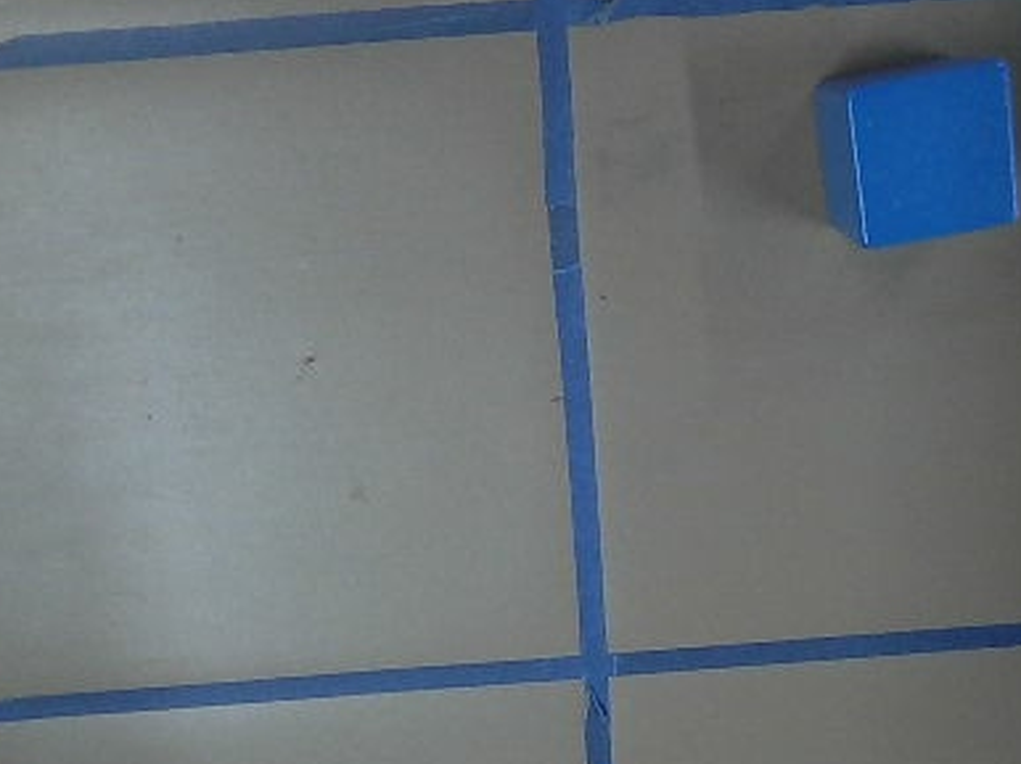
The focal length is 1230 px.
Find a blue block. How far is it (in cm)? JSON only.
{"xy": [919, 141], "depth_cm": 36.6}
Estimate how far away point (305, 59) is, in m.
0.399
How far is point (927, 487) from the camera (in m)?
0.454
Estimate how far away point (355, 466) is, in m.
0.445
